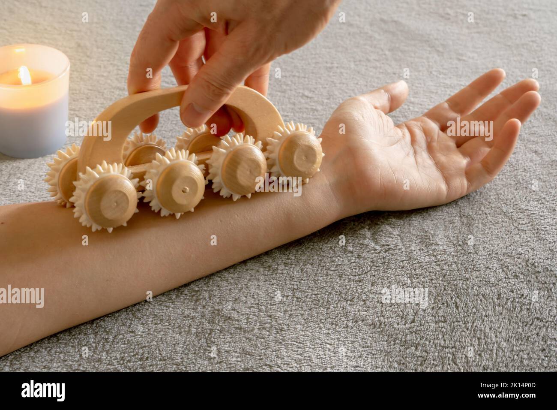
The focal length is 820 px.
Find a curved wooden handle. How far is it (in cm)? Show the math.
Position in the image: (164, 100)
Edges: (85, 135), (273, 105)
Apparent size = sqrt((273 - 85)^2 + (135 - 105)^2) = 190 px
True size: about 13.3 cm
Distance = focal length * true size / apparent size = 820 * 13.3 / 190 = 57.4 cm
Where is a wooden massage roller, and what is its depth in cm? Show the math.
Position in the image: (180, 165)
Edges: (46, 181), (318, 139)
Apparent size = sqrt((318 - 46)^2 + (181 - 139)^2) = 275 px
True size: about 19.7 cm
Distance = focal length * true size / apparent size = 820 * 19.7 / 275 = 58.7 cm
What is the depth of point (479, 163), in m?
0.705
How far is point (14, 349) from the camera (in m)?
0.547
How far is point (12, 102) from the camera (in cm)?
67.9
